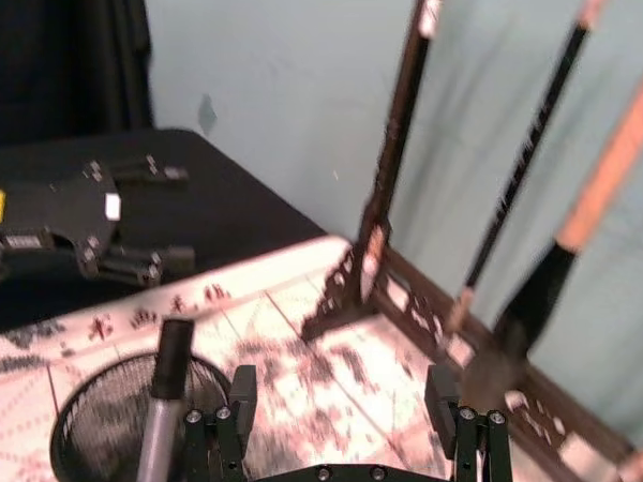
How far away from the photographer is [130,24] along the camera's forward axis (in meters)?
0.823

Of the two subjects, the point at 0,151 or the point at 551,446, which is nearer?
the point at 551,446

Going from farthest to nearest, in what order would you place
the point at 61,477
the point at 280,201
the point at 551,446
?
the point at 280,201, the point at 551,446, the point at 61,477

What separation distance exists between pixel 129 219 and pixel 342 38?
1.105 feet

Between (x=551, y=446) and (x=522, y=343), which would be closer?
(x=522, y=343)

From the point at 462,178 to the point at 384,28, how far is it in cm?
17.1

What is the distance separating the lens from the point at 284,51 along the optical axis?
547 mm

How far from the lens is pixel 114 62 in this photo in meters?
0.835

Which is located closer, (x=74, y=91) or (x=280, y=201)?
(x=280, y=201)

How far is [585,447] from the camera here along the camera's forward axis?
0.285 metres

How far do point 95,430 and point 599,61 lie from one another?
411mm

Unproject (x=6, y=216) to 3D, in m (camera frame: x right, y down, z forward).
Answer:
(-0.210, -0.016, 0.280)

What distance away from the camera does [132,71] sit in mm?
860

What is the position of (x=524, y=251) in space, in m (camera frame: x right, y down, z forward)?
(0.179, 0.009, 0.369)

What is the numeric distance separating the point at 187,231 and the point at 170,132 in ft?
1.098

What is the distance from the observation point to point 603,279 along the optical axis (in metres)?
0.327

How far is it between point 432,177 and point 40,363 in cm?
38.9

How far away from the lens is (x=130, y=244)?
48.7 centimetres

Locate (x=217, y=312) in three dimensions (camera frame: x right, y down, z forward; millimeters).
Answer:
(-103, 71, 416)

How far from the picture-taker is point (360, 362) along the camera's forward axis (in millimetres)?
385

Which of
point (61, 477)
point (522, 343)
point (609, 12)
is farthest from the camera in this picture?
point (609, 12)

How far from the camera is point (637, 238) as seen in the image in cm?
30.4

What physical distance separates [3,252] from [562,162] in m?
0.412
